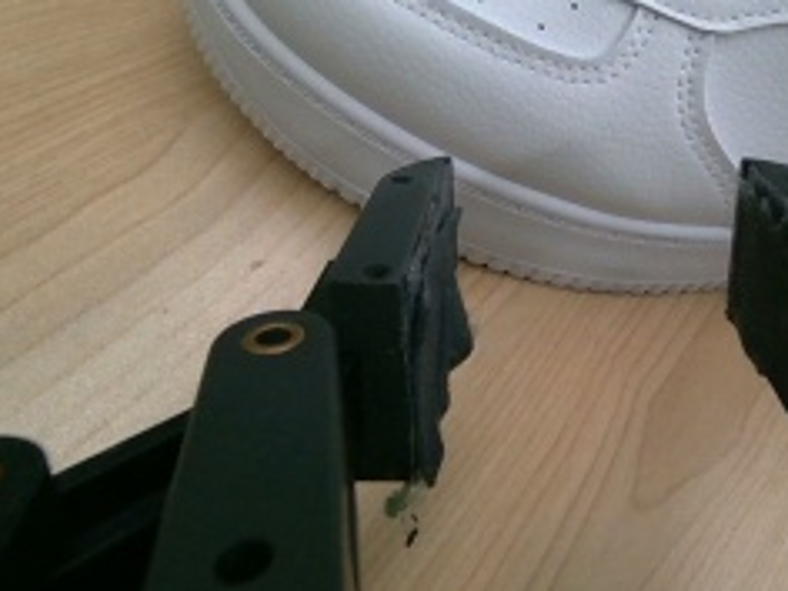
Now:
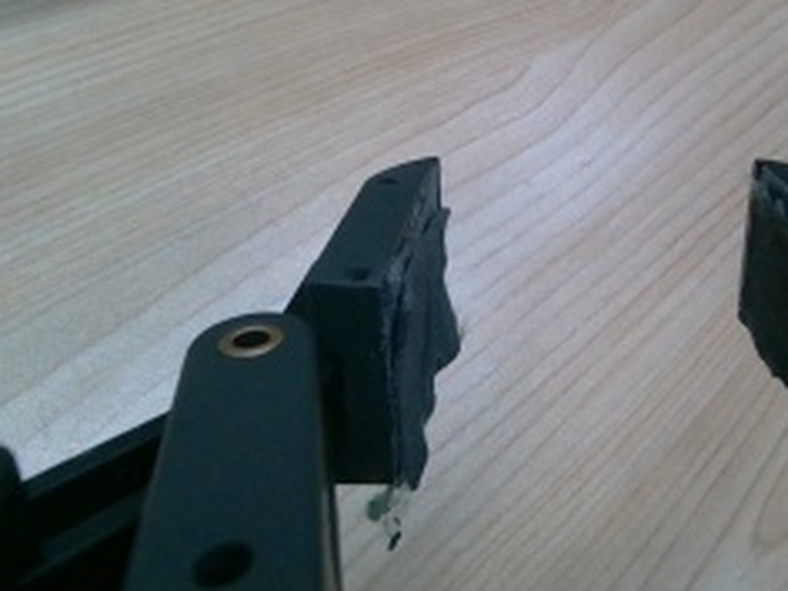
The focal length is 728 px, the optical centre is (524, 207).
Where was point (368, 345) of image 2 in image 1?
on the gripper
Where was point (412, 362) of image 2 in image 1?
on the gripper
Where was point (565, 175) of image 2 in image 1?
[222, 283]
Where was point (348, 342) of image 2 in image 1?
on the gripper
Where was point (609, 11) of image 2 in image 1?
hidden
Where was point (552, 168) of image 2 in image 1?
[202, 277]
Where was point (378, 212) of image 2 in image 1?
on the gripper
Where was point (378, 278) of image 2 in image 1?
on the gripper
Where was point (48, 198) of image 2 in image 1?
out of view
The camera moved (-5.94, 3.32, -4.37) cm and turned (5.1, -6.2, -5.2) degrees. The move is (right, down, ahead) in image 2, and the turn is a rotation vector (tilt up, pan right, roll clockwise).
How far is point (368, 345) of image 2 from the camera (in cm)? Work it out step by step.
In image 1: it moves with the camera, so can't triangulate
Estimated depth ≈ 7.5 cm
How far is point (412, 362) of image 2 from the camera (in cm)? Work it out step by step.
In image 1: it moves with the camera, so can't triangulate
Estimated depth ≈ 8.5 cm
